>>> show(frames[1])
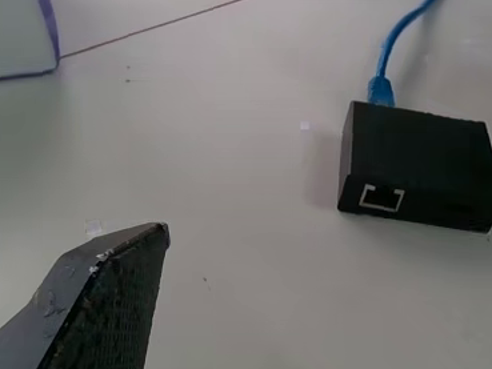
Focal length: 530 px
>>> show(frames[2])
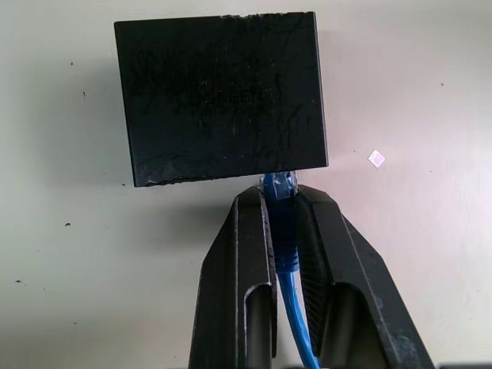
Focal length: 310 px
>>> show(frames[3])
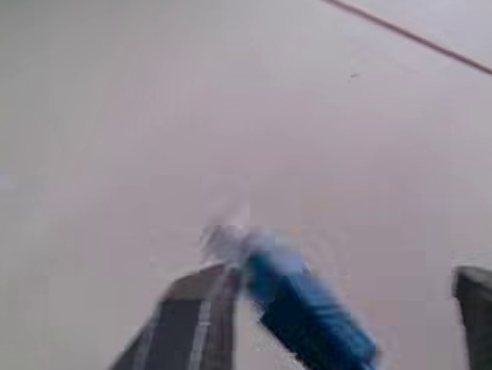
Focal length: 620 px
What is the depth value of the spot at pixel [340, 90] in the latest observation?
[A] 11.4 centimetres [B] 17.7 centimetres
[B]

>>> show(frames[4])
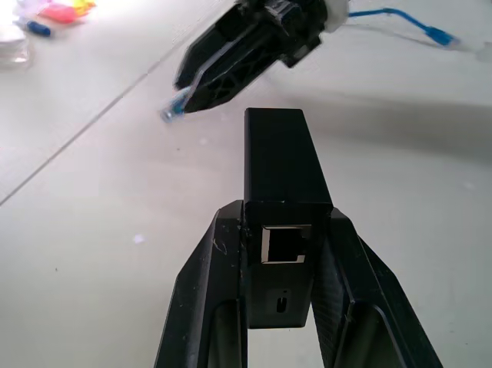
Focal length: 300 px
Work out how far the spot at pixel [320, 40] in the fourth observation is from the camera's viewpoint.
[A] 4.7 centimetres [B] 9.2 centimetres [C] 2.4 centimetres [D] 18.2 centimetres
[D]

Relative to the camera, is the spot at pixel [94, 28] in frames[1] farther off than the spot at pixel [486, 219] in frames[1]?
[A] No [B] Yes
[B]

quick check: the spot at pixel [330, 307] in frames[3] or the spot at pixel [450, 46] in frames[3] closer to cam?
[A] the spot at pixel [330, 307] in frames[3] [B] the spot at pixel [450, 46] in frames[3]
[A]

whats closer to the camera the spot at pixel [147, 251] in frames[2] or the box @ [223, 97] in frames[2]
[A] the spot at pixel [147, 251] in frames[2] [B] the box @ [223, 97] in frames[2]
[B]

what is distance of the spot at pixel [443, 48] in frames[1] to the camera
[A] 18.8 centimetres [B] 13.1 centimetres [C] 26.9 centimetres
[C]

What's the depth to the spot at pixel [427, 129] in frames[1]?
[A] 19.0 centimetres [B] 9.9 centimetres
[A]

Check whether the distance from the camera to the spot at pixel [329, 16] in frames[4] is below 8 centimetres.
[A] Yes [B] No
[B]

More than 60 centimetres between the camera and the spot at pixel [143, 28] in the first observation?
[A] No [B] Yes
[A]

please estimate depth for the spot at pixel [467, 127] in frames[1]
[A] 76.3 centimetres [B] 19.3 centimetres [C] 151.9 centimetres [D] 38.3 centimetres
[B]

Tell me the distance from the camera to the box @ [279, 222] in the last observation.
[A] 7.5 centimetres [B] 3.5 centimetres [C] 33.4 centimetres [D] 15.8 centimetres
[A]

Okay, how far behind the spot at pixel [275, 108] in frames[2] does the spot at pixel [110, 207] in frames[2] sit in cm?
2.2 centimetres

